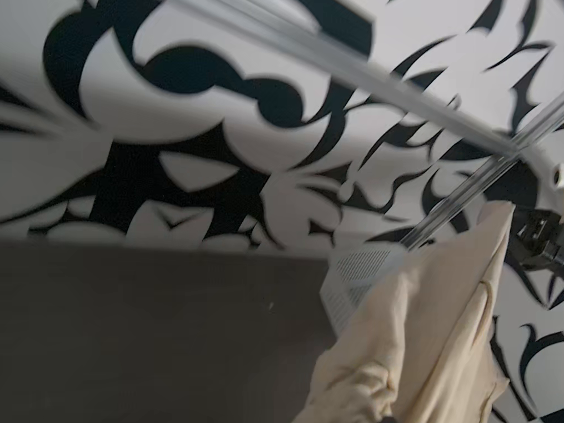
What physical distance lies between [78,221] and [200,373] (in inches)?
11.01

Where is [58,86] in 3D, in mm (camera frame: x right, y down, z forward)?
(-233, -125, 472)

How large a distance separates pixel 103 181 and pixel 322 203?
1.231 feet

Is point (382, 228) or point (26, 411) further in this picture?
point (382, 228)

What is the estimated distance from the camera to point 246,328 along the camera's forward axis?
2.209 feet

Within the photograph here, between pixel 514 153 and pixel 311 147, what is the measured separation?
0.446 metres

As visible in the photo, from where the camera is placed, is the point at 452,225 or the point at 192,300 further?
the point at 452,225

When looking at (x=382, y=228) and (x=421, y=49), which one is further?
(x=382, y=228)

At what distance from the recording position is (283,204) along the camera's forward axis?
0.738 meters

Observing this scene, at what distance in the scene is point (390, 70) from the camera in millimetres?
521

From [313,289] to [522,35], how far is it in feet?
1.891

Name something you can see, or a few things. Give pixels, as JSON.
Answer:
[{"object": "beige shorts", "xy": [428, 350]}]

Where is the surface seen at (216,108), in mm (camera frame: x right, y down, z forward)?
(-80, -129, 541)

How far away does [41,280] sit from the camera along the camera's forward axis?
1.901 feet

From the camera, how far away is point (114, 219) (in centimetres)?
65.0

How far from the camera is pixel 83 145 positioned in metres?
0.537

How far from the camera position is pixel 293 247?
0.859 metres

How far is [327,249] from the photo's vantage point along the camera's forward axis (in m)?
0.910
